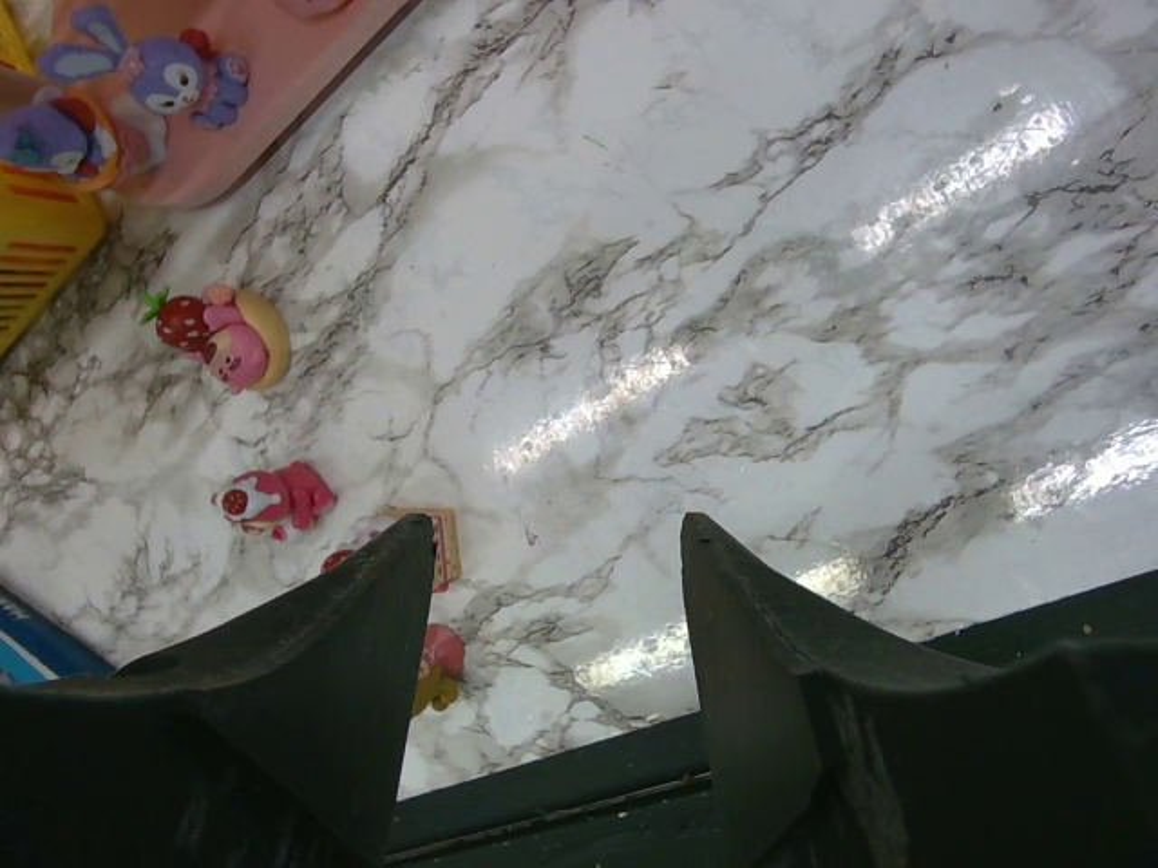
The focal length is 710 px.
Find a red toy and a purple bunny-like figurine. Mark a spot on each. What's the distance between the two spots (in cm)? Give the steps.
Red toy: pixel (259, 498), depth ≈ 37.2 cm
Purple bunny-like figurine: pixel (174, 76), depth ≈ 32.9 cm
Gap in the image plane ≈ 20.2 cm
Depth gap = 37.2 - 32.9 = 4.3 cm
Distance = √(gap in the image plane² + depth gap²) = √(20.2² + 4.3²) = 20.7 cm
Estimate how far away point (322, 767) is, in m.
0.085
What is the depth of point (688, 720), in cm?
34.0
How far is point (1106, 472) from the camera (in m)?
0.254
